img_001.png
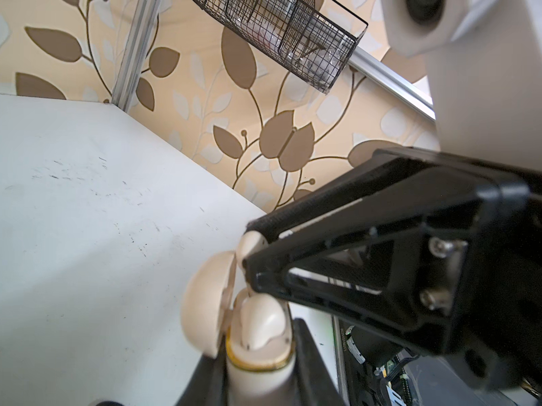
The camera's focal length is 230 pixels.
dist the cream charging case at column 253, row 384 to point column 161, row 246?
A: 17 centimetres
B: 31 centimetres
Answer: B: 31 centimetres
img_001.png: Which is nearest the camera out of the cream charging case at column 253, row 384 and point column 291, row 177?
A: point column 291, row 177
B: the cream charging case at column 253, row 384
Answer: B: the cream charging case at column 253, row 384
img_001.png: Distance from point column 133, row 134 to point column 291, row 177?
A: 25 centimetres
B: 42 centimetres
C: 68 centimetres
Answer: B: 42 centimetres
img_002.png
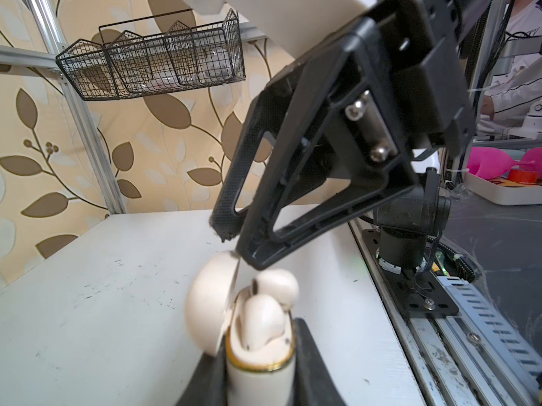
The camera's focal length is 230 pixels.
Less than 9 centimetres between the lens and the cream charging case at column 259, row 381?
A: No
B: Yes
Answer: B: Yes
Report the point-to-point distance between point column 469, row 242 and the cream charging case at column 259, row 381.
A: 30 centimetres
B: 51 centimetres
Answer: B: 51 centimetres
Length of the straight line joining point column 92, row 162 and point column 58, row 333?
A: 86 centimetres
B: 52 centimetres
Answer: B: 52 centimetres
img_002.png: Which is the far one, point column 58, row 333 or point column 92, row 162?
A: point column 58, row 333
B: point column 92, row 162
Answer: B: point column 92, row 162
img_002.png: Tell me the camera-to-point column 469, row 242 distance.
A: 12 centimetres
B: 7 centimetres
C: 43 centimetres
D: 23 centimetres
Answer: C: 43 centimetres
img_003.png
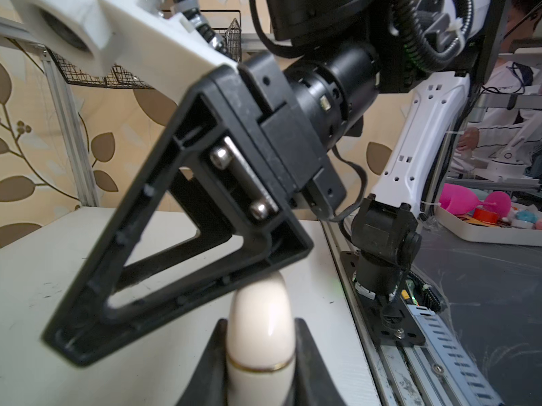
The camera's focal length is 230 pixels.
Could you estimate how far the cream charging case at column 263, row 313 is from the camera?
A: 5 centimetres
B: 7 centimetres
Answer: B: 7 centimetres
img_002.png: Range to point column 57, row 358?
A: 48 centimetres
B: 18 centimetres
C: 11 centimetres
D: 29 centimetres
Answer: D: 29 centimetres
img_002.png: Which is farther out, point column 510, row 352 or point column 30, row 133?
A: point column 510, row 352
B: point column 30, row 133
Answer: B: point column 30, row 133
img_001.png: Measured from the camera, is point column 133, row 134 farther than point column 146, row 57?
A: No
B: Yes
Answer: A: No
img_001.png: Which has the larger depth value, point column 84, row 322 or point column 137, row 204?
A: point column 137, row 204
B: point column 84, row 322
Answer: A: point column 137, row 204
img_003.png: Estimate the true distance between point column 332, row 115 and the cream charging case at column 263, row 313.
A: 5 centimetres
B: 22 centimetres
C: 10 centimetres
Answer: C: 10 centimetres
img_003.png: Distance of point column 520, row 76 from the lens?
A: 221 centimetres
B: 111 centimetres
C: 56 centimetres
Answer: C: 56 centimetres
